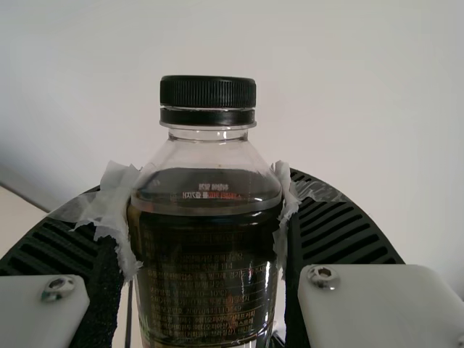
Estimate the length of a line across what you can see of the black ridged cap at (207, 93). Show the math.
Physical span ~ 1.6 cm
Edges: (207, 124), (208, 76)
Span in pixels = sqrt((208 - 207)**2 + (124 - 76)**2) = 48 px
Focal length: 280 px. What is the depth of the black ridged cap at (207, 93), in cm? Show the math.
Distance from the camera = focal length * physical span / span in pixels = 280 * 1.6 / 48 = 9.3 cm
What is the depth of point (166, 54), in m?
0.366
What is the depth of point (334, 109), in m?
0.464
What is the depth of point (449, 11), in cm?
37.0
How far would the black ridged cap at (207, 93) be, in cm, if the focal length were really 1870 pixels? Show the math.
Distance from the camera = focal length * physical span / span in pixels = 1870 * 1.6 / 48 = 62.3 cm
